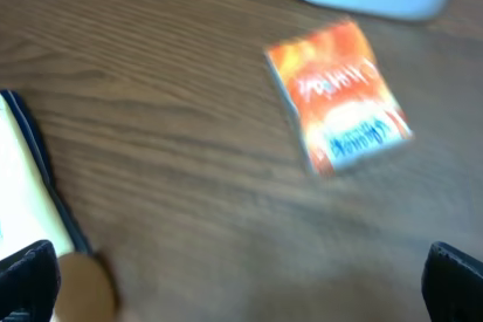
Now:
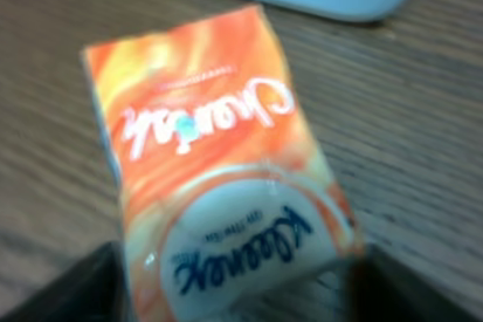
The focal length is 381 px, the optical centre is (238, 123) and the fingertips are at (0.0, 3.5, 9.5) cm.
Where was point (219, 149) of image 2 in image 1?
[345, 96]
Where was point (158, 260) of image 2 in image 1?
[323, 143]
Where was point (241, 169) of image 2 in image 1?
[356, 104]
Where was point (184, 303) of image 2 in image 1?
[336, 161]
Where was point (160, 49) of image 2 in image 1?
[310, 50]
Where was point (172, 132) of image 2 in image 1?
[322, 90]
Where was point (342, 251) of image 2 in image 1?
[404, 138]
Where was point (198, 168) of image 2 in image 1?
[336, 105]
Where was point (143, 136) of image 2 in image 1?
[309, 92]
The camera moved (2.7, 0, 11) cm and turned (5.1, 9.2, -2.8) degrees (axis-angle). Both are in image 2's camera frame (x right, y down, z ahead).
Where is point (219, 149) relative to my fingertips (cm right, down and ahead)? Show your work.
In image 1: (345, 96)
Lens distortion: small
With the camera's turn undone = (345, 96) rotated by (-5.1, -9.2, 2.8) degrees = (282, 134)
Parallax in x = 282 − 219 = 63 px
Pixels from centre = 282 − 238 = 44 px
Depth = (focal length × move right − pixels from centre × move ahead) ÷ parallax = (381 × 2.7 − 44 × 11) ÷ 63 = (1028.7 − 484) ÷ 63 = 544.7 ÷ 63 = 8.6 cm
Right of the camera = (x − centre x) × depth ÷ focal length = (219 − 238) × 8.6 ÷ 381 = -0.4 cm
Down from the camera = (y − centre y) × depth ÷ focal length = (149 − 123) × 8.6 ÷ 381 = 0.6 cm
Offset = (right, down, depth) − fingertips = (-0.4, 0.6, 8.6) − (0.0, 3.5, 9.5) = (-0.4, -2.9, -0.9) cm
Between the fingers? no
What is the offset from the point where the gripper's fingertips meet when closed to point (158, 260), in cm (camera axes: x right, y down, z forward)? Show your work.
In image 1: (323, 143)
Lens distortion: small
With the camera's turn undone = (323, 143) rotated by (-5.1, -9.2, 2.8) degrees = (259, 179)
Parallax in x = 259 − 158 = 101 px
Pixels from centre = 259 − 238 = 21 px
Depth = (focal length × move right − pixels from centre × move ahead) ÷ parallax = (381 × 2.7 − 21 × 11) ÷ 101 = (1028.7 − 231) ÷ 101 = 797.7 ÷ 101 = 7.9 cm
Right of the camera = (x − centre x) × depth ÷ focal length = (158 − 238) × 7.9 ÷ 381 = -1.7 cm
Down from the camera = (y − centre y) × depth ÷ focal length = (260 − 123) × 7.9 ÷ 381 = 2.8 cm
Offset = (right, down, depth) − fingertips = (-1.7, 2.8, 7.9) − (0.0, 3.5, 9.5) = (-1.7, -0.7, -1.6) cm
Between the fingers? maybe
